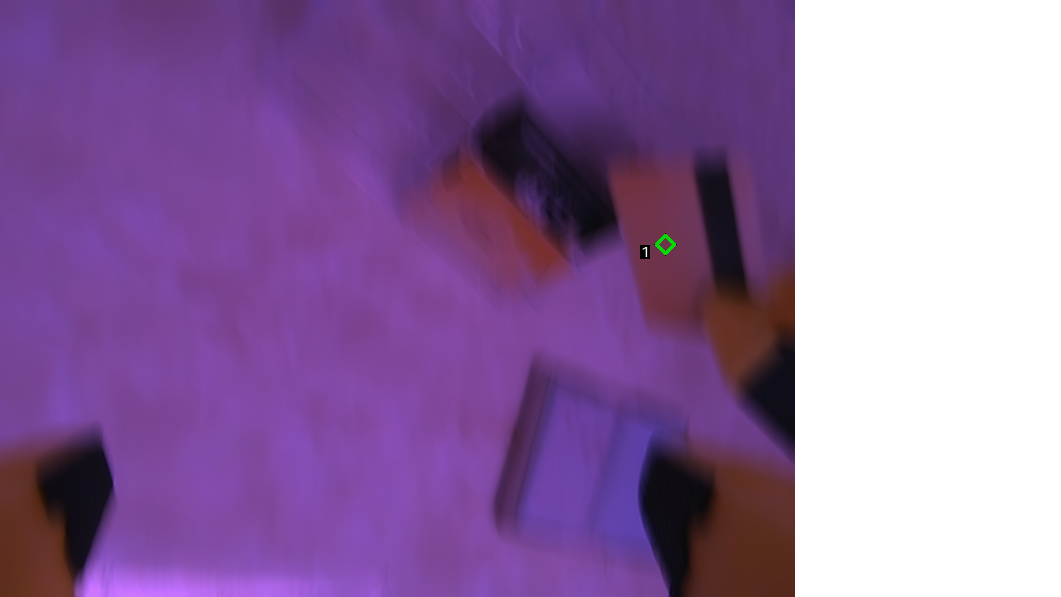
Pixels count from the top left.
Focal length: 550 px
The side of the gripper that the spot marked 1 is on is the right.
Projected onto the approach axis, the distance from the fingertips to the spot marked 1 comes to 14.7 centimetres.
